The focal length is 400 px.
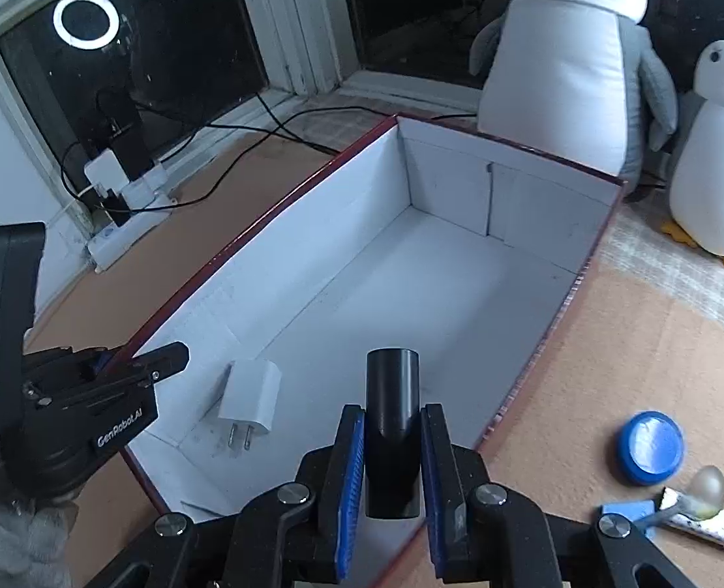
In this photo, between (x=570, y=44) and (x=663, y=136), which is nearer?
(x=570, y=44)

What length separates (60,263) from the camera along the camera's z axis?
1.354 feet

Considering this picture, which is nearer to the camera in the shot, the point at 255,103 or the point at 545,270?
the point at 545,270

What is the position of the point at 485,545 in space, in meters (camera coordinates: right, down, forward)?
(0.023, 0.049, 0.064)

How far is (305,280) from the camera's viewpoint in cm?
31.2

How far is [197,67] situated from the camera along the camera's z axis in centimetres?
50.7

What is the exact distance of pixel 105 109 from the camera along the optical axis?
380 millimetres

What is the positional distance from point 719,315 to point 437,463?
1.082 feet

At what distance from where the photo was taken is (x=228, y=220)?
1.414 feet

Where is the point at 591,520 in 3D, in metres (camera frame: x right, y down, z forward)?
(0.137, 0.136, 0.184)

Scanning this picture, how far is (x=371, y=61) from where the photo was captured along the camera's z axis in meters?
0.587

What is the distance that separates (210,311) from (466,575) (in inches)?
8.83

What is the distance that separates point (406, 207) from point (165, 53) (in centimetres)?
43.2

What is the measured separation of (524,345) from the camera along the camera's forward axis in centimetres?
26.8

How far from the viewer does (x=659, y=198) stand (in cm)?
34.0

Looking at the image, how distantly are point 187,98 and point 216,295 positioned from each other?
1.464ft

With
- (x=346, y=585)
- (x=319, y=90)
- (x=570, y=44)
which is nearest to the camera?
(x=346, y=585)

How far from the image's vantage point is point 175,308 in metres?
0.223

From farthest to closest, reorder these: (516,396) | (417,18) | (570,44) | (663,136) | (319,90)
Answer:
(319,90)
(417,18)
(663,136)
(570,44)
(516,396)

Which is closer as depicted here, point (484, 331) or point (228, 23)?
point (484, 331)

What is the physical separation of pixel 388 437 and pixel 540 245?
0.252 m

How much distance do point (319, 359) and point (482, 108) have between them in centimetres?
29.2

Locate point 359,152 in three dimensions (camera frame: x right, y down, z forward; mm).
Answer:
(-3, -108, 293)
